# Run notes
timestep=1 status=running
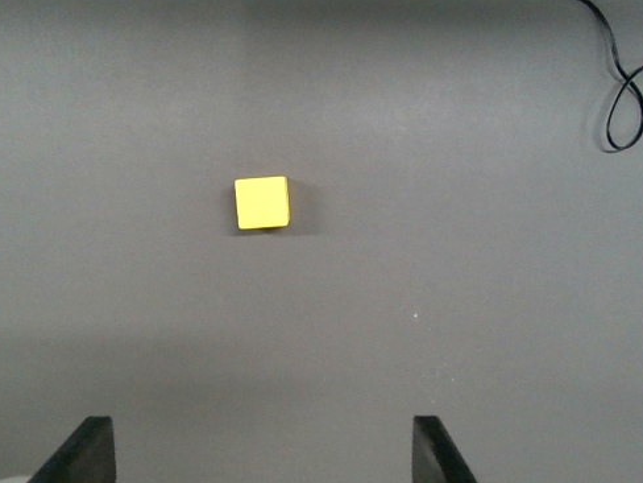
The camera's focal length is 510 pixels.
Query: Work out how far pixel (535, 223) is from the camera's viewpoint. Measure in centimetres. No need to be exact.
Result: 57
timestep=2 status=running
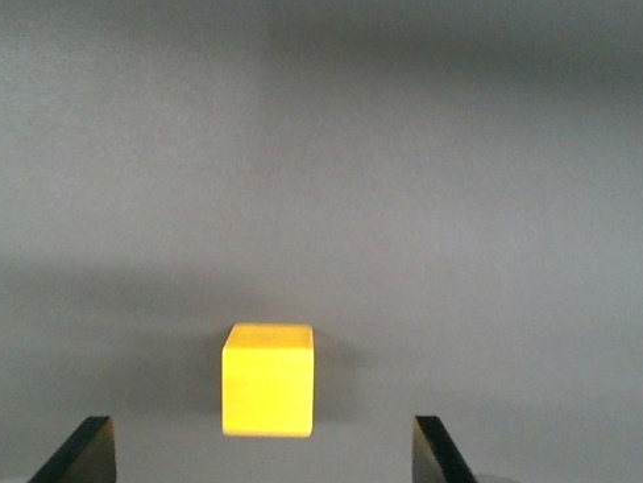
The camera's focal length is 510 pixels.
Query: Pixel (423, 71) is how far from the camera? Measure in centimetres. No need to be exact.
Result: 31
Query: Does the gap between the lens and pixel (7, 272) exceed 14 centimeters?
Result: Yep.
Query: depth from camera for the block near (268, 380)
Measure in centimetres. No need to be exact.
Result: 27
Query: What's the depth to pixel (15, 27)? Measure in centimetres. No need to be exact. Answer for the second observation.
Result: 29
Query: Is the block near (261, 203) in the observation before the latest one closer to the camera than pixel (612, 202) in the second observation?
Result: Nope.
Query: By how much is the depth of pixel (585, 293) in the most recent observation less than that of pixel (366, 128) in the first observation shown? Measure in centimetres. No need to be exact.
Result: 22
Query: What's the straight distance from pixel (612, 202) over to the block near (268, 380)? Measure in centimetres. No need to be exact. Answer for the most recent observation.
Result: 24
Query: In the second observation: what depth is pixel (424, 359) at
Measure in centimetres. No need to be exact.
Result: 33
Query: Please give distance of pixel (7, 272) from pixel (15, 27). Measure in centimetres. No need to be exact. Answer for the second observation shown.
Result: 15
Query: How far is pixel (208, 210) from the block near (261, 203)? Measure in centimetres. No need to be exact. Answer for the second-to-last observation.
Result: 8
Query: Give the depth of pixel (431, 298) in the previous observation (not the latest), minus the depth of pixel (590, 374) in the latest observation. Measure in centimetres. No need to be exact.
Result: 24
